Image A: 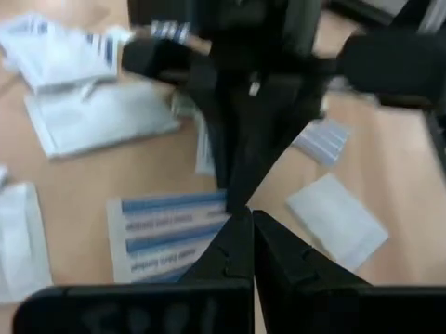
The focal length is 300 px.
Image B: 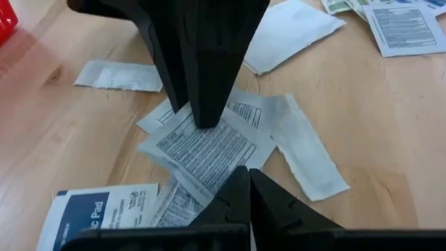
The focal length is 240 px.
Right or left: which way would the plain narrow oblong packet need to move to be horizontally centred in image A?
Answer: right
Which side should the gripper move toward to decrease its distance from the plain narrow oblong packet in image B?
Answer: right
